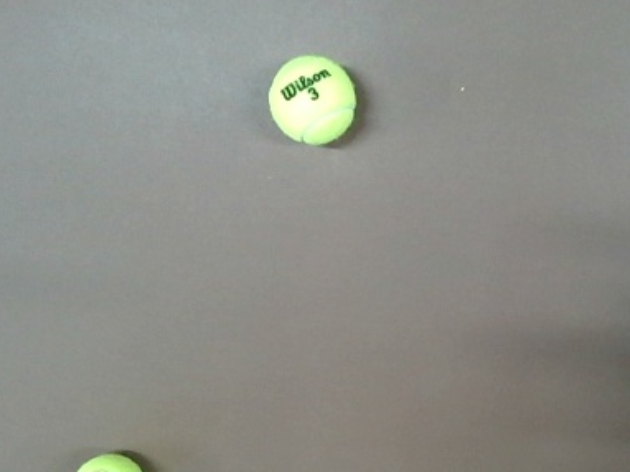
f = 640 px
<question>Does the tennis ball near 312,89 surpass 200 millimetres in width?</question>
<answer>no</answer>
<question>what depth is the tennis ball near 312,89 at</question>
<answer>Maybe 0.489 metres.</answer>
